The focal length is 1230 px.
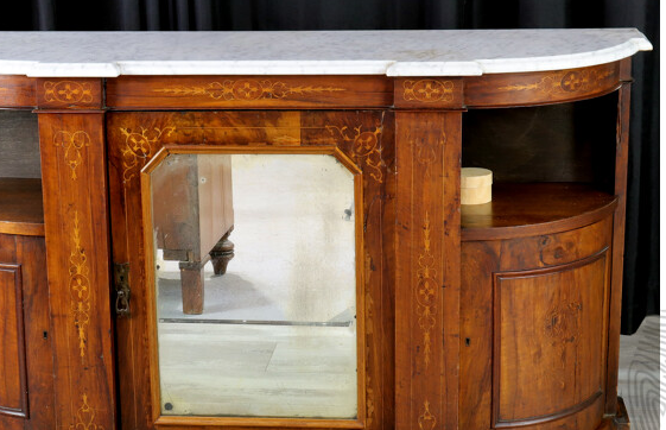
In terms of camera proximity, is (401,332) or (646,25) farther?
(646,25)

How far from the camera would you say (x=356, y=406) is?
9.05 feet

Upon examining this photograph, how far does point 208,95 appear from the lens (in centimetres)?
260

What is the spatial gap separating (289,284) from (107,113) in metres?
0.54

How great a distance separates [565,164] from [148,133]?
1.09 metres

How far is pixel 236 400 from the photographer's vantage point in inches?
109

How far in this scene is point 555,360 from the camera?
278cm

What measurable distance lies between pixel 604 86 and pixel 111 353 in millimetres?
1240

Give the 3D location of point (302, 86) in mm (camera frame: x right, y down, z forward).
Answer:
(-65, -270, 2579)

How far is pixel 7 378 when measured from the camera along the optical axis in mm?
2824

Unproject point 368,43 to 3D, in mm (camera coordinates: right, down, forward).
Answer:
(82, -396, 2854)

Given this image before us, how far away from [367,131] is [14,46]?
35.0 inches

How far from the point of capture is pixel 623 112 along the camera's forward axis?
2.82 meters

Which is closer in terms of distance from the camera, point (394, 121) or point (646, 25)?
point (394, 121)

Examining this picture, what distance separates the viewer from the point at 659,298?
12.1 ft

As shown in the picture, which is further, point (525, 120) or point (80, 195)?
point (525, 120)

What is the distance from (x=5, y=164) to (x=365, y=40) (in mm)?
1013

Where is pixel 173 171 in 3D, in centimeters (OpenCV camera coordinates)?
(-34, -9, 265)

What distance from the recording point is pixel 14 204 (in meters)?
2.89

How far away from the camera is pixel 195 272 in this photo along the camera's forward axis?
2707mm

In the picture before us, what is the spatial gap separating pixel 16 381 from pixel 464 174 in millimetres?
1149
